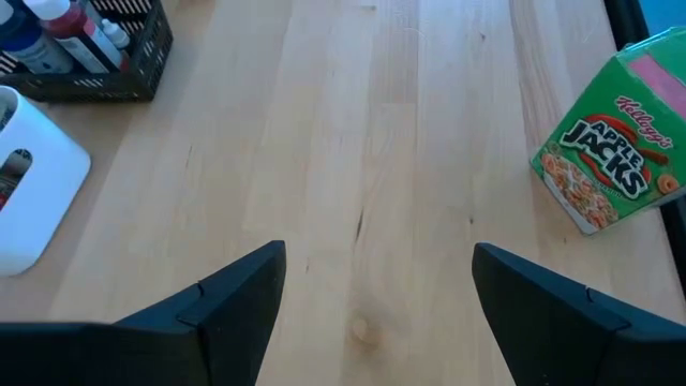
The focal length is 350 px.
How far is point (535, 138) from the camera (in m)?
0.30
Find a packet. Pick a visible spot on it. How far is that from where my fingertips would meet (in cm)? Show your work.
Where the fingertips would meet: at (378, 256), depth ≈ 11.0 cm
Packet: at (611, 173), depth ≈ 21.4 cm
Forward = object depth − fingertip depth = 21.4 − 11.0 = 10.4 cm
Right of the fingertips ≈ 15.6 cm
Down from the fingertips ≈ -3.3 cm
Straight-line distance = √(forward² + right² + down²) = √(10.4² + 15.6² + (-3.3)²) = 19.0 cm
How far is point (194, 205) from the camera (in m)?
0.30
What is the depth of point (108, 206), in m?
0.31
